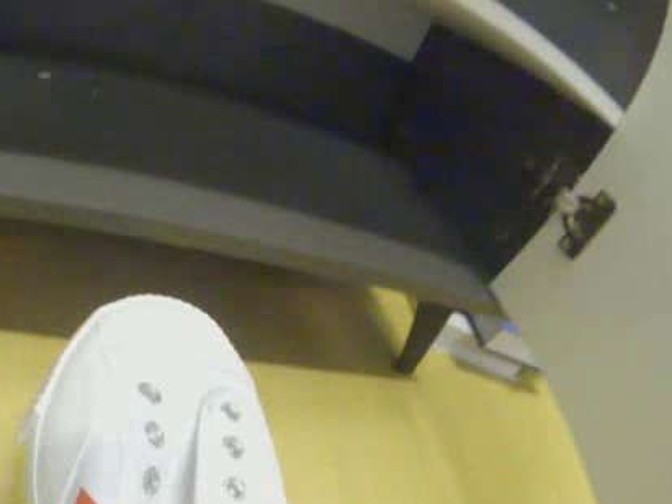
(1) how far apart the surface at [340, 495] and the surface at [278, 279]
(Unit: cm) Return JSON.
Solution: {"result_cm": 17.1}
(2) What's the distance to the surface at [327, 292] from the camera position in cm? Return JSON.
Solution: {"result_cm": 38.7}
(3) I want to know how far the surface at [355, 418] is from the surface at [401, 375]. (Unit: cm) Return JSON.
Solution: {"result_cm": 6.9}
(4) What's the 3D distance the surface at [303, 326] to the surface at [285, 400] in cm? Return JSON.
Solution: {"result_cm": 6.9}
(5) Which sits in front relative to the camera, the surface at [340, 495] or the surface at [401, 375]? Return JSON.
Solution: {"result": "surface at [340, 495]"}
